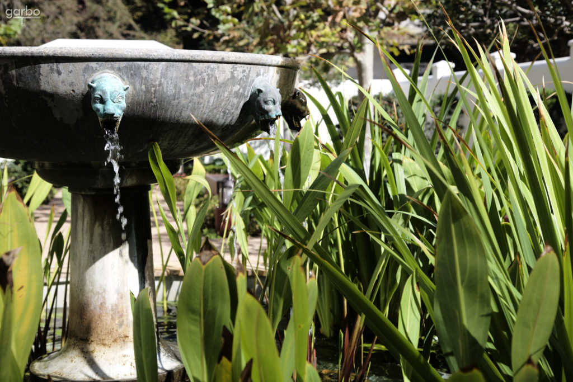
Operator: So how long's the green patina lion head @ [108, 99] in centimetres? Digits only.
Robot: 13
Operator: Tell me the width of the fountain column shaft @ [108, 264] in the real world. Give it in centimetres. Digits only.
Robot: 24
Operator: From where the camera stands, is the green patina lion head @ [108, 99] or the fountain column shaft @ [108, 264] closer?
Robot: green patina lion head
